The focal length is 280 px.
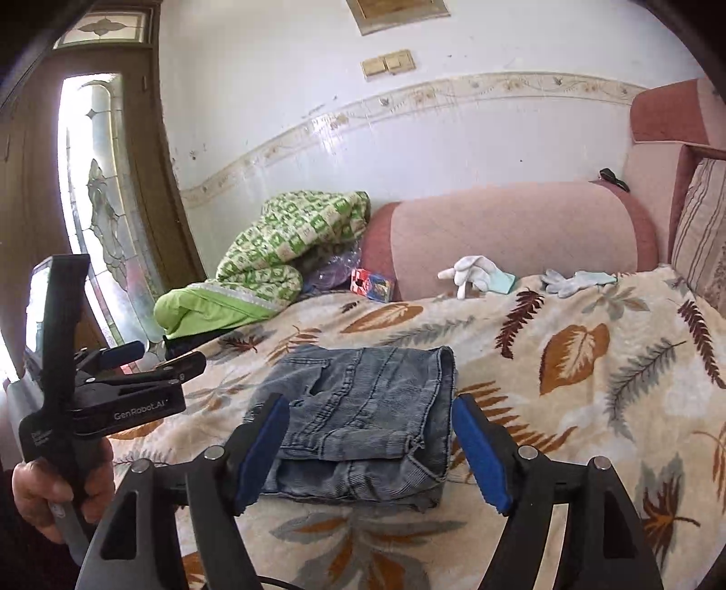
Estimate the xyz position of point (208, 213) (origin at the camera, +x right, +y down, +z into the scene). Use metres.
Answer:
(-0.761, -0.511, 1.107)

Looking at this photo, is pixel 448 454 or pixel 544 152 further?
pixel 544 152

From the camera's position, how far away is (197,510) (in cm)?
4.9

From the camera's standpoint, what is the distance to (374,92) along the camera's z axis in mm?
698

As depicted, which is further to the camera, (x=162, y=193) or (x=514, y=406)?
(x=162, y=193)

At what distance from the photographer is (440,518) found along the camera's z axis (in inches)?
7.20

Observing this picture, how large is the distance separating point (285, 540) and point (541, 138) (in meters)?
1.073

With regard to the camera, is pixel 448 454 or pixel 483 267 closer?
pixel 448 454

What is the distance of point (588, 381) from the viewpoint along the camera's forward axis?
0.254m

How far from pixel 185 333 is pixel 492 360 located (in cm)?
71.3

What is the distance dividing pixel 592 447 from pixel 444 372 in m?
0.184

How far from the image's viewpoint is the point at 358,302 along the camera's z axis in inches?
25.93

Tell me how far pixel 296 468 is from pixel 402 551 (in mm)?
117

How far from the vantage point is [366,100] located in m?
0.719

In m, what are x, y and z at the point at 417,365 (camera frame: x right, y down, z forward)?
(0.057, 0.052, 0.317)

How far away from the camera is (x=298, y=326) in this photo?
0.616m

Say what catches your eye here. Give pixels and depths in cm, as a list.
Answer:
- leaf-print blanket (590, 363): 27.8 cm

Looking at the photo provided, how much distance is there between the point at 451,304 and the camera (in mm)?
548
